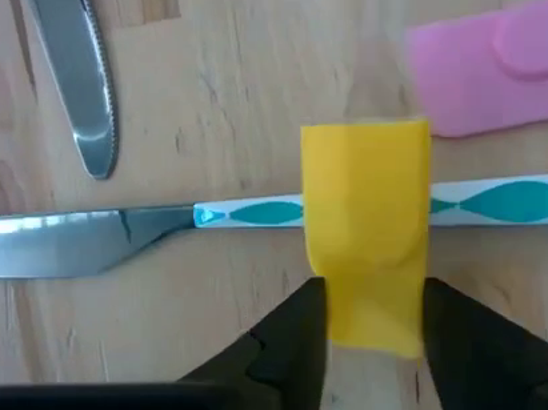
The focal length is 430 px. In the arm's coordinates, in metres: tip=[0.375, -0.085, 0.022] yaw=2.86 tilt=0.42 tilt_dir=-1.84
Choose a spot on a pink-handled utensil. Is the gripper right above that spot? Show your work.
Pink-handled utensil: at (524, 60)
Spot straight below the gripper: (375, 296)
Gap right in the image ≈ 0.039 m
Gap up in the image ≈ 0.061 m
Image right, in the arm's axes = (cos(yaw), sin(yaw)) = (cos(2.86), sin(2.86)) = (-0.961, 0.278)
Image up, in the arm's axes = (-sin(yaw), cos(yaw)) = (-0.278, -0.961)
Move = gap right × image right + gap up × image up = 0.039 × (-0.961, 0.278) + 0.061 × (-0.278, -0.961) = (-0.054, -0.048) m
Target = tip + move = (0.375, -0.085) + (-0.054, -0.048) = (0.321, -0.133) m
Distance to move = √((-0.054)² + (-0.048)²) = 0.072 m
Lined up (within 0.02 m)? 0.072 ≥ 0.02, so no
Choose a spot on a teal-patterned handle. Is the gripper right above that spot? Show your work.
Teal-patterned handle: at (534, 200)
Spot straight below the gripper: (375, 296)
Gap right in the image ≈ 0.042 m
Gap up in the image ≈ 0.025 m
Image right, in the arm's axes = (cos(yaw), sin(yaw)) = (cos(2.86), sin(2.86)) = (-0.961, 0.278)
Image up, in the arm's axes = (-sin(yaw), cos(yaw)) = (-0.278, -0.961)
Move = gap right × image right + gap up × image up = 0.042 × (-0.961, 0.278) + 0.025 × (-0.278, -0.961) = (-0.047, -0.012) m
Target = tip + move = (0.375, -0.085) + (-0.047, -0.012) = (0.328, -0.097) m
Distance to move = √((-0.047)² + (-0.012)²) = 0.049 m
Lined up (within 0.02 m)? 0.049 ≥ 0.02, so no
